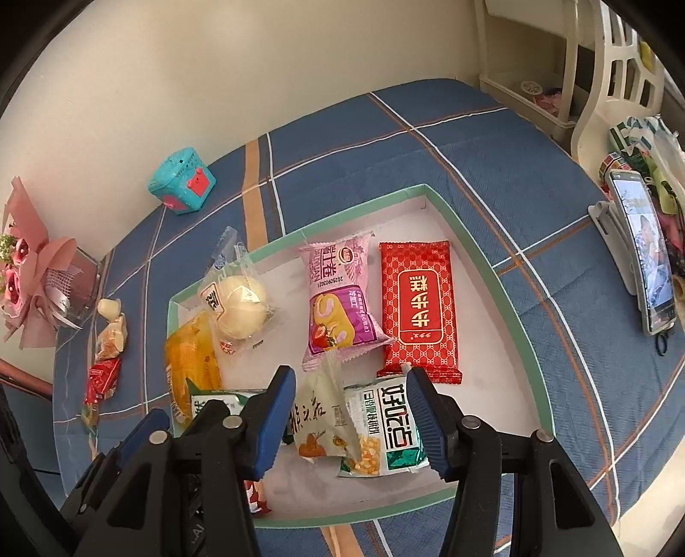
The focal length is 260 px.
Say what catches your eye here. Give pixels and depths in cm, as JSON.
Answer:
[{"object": "beige snack packet", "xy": [316, 424], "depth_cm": 14.7}, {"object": "red packet", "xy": [418, 304], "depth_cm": 19.1}, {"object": "green-and-white corn packet", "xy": [394, 429], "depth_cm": 14.8}, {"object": "pink roll packet", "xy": [338, 300], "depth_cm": 17.8}]

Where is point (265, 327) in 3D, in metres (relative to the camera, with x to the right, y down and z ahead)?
(-0.067, 0.021, 0.209)

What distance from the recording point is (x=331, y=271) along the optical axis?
7.46 inches

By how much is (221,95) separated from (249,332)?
0.399 metres

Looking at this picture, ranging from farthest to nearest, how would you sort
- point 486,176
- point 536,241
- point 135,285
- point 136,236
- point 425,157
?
point 136,236 > point 135,285 > point 425,157 > point 486,176 > point 536,241

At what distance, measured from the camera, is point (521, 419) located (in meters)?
0.147

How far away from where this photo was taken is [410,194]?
220 mm

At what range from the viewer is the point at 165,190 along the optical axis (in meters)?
0.295

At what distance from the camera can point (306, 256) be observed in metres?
0.215

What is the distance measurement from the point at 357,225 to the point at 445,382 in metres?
0.154

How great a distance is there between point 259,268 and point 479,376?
0.706ft

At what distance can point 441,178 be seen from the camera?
0.247 metres

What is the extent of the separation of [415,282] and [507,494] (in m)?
0.184

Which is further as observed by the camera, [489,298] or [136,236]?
[136,236]

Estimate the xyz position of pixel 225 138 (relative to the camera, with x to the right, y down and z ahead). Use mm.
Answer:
(-218, -294, 370)

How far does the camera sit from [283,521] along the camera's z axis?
0.144 m

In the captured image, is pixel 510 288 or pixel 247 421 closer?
pixel 247 421

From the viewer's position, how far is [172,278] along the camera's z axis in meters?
0.300
